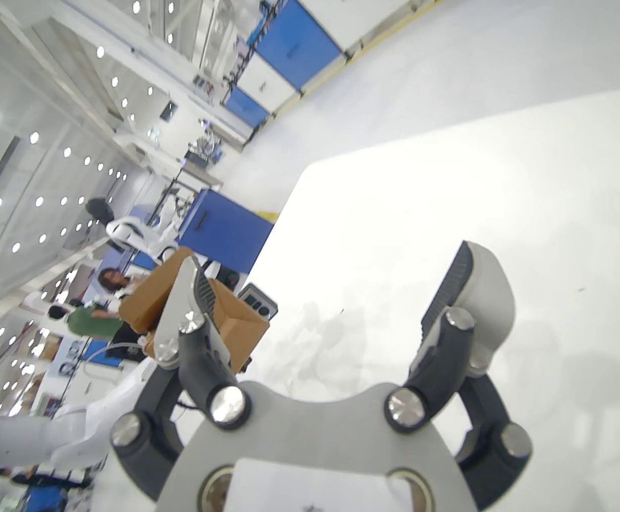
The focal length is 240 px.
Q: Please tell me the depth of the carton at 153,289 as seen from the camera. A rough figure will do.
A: 20 cm, roughly.
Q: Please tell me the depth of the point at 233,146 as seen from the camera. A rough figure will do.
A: 588 cm, roughly.
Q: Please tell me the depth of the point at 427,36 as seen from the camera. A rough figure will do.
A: 204 cm, roughly.
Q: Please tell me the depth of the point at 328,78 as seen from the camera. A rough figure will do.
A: 379 cm, roughly.
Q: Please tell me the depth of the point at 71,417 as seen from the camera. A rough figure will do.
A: 44 cm, roughly.
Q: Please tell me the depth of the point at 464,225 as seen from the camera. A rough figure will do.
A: 33 cm, roughly.
